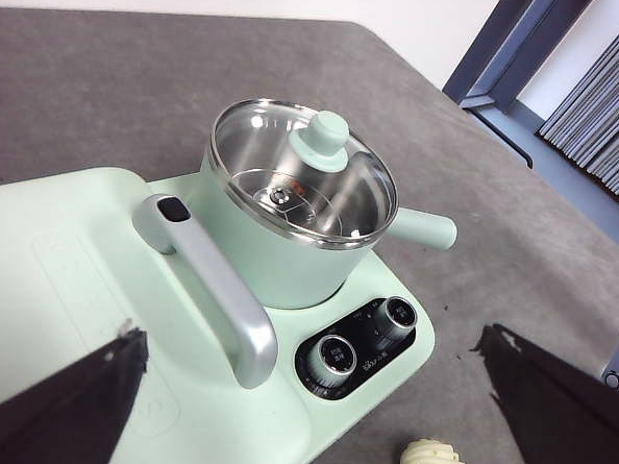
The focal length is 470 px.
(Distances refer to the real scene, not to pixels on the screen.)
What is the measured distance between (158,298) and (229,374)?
67 mm

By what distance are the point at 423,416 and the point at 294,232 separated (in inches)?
9.35

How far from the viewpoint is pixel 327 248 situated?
0.334 meters

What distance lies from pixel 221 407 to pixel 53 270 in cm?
13.1

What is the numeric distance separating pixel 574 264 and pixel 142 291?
2.217 ft

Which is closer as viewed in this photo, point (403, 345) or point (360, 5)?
point (403, 345)

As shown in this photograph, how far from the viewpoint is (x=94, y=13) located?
664 mm

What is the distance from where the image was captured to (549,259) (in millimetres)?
717

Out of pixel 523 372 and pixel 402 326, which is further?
pixel 402 326

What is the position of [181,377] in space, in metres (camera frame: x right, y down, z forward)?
(-0.074, 0.085, 0.278)

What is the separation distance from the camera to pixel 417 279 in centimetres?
56.3

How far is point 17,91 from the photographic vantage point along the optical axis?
504 mm

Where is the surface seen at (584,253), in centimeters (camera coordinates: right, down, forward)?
(44.8, 3.6, 77.0)

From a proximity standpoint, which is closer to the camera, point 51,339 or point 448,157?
point 51,339

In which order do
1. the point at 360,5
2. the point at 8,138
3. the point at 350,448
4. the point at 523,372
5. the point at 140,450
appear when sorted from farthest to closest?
the point at 360,5 > the point at 8,138 > the point at 350,448 > the point at 140,450 > the point at 523,372

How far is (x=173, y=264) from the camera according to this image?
12.86 inches

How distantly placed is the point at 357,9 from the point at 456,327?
787mm

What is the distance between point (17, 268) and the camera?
28.5 centimetres

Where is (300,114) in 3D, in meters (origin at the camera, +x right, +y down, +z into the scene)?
(-0.008, -0.106, 0.424)

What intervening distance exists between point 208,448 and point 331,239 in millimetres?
150

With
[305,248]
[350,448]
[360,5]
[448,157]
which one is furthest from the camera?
[360,5]

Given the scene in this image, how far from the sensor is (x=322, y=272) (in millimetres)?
356

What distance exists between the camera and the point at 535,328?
23.22 inches
